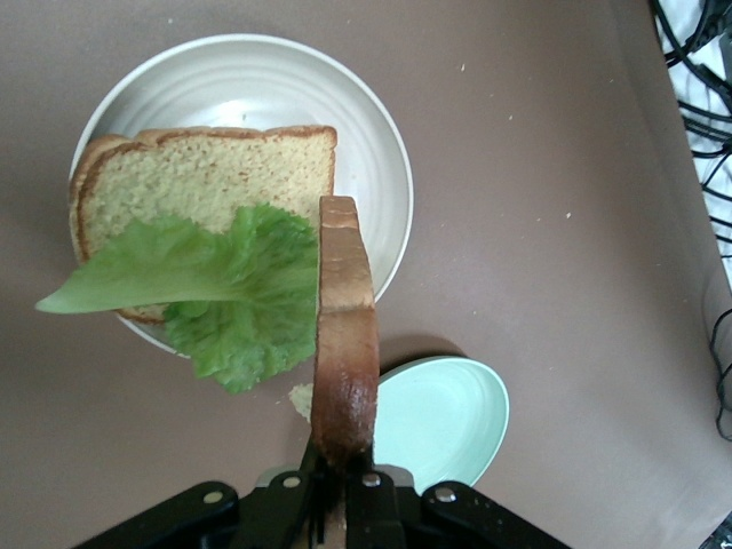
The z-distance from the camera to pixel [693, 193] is 47.9 centimeters.
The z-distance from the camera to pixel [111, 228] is 22.2 centimeters.
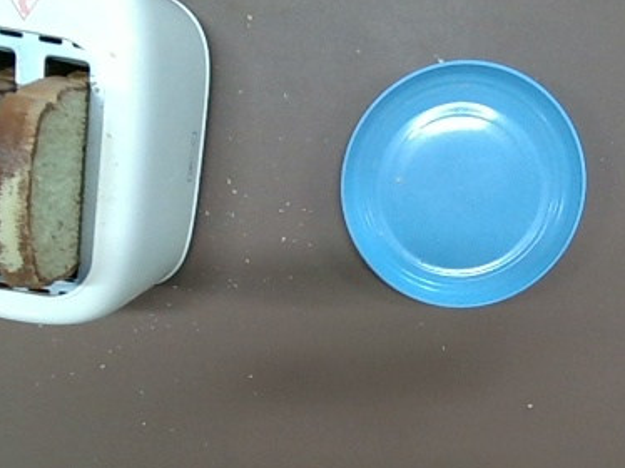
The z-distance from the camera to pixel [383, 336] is 56.8 centimeters.
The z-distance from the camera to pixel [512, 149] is 52.9 centimeters.
